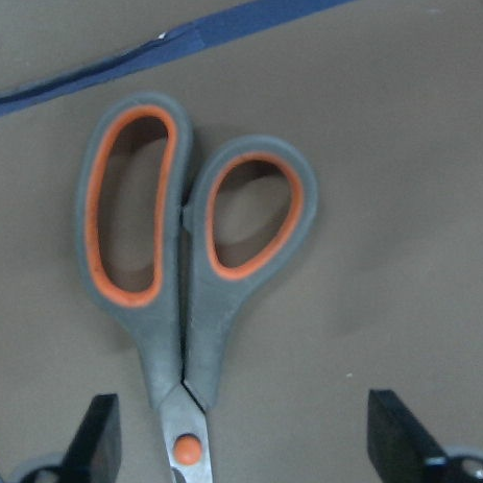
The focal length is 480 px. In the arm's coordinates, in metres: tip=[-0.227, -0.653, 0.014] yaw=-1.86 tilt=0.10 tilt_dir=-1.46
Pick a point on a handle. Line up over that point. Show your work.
Handle: at (148, 311)
Spot straight below the gripper: (236, 393)
Offset right in the image ≈ -0.031 m
Offset up in the image ≈ 0.033 m
Image right, in the arm's axes = (cos(yaw), sin(yaw)) = (cos(-1.86), sin(-1.86)) = (-0.285, -0.958)
Image up, in the arm's axes = (-sin(yaw), cos(yaw)) = (0.958, -0.285)
Move = offset right × image right + offset up × image up = -0.031 × (-0.285, -0.958) + 0.033 × (0.958, -0.285) = (0.040, 0.020) m
New position = tip + move = (-0.227, -0.653) + (0.040, 0.020) = (-0.187, -0.633) m
Length of the move = √(0.040² + 0.020²) = 0.045 m
Already lined up (within 0.02 m)? 0.045 ≥ 0.02, so no
